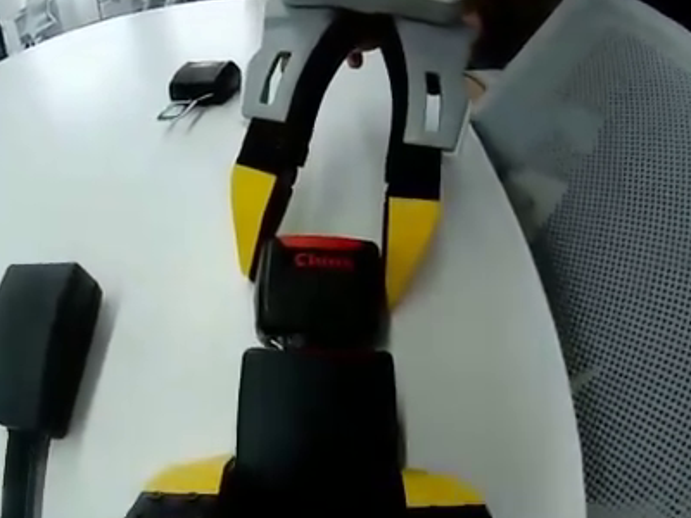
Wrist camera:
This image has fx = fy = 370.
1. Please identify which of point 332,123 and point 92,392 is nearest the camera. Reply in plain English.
Looking at point 332,123 and point 92,392, the camera sits closer to point 92,392.
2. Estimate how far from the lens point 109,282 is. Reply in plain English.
Point 109,282 sits 15.3 centimetres from the camera.
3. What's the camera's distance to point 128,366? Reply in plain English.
Point 128,366 has a depth from the camera of 13.0 centimetres.
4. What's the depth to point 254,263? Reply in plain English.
The distance between the lens and point 254,263 is 16.0 centimetres.
